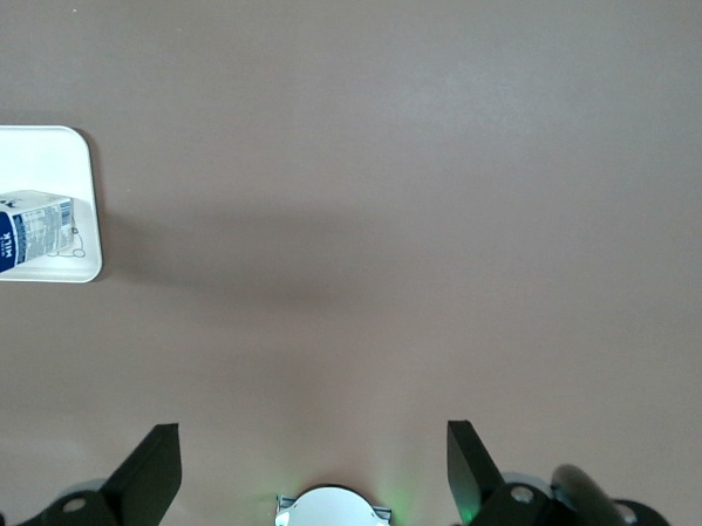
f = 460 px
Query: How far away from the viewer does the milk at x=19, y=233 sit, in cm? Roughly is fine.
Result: 54 cm
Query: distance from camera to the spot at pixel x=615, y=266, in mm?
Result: 604 mm
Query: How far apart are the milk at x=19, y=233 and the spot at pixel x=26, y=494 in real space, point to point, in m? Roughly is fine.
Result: 0.52 m
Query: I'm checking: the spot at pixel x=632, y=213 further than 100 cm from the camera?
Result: no
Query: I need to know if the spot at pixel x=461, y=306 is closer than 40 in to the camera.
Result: yes
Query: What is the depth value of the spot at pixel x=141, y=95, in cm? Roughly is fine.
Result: 59 cm
